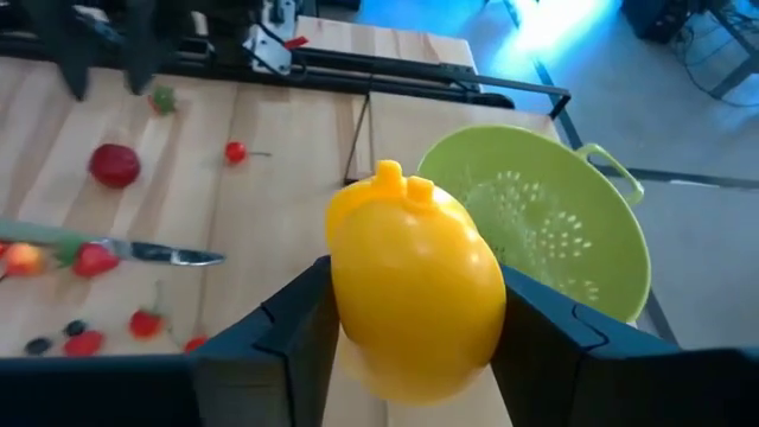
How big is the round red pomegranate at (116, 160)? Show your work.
True span ≈ 4.3 cm
Endpoints: (108, 185), (121, 146)
Apparent span = sqrt((121 - 108)^2 + (185 - 146)^2) = 41 px
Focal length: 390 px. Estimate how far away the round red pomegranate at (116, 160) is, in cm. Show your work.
Depth = focal length * true span / apparent span = 390 * 4.3 / 41 = 40.9 cm
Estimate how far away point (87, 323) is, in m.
0.343
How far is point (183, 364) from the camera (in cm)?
3.5
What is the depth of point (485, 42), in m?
2.443
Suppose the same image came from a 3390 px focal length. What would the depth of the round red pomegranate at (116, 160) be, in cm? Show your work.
Depth = focal length * true span / apparent span = 3390 * 4.3 / 41 = 355.5 cm
